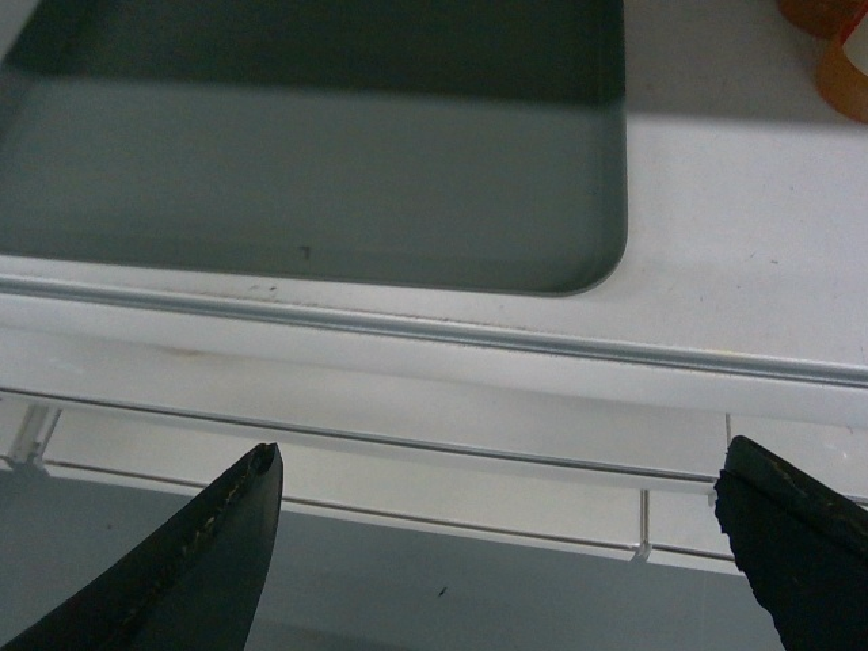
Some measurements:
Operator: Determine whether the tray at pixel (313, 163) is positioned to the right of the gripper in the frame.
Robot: No
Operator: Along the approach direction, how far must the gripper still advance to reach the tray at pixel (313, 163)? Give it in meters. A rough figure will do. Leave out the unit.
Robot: 0.21
